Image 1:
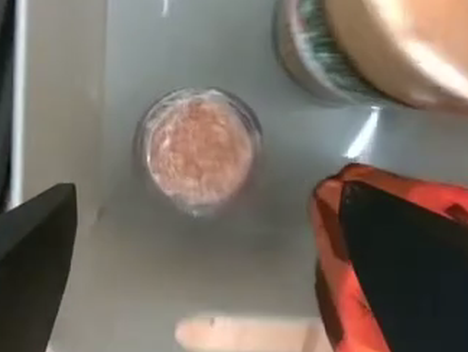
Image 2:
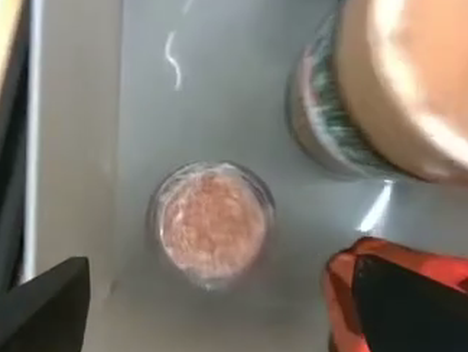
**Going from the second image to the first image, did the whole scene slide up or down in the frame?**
up

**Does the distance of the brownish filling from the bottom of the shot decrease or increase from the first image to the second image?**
decrease

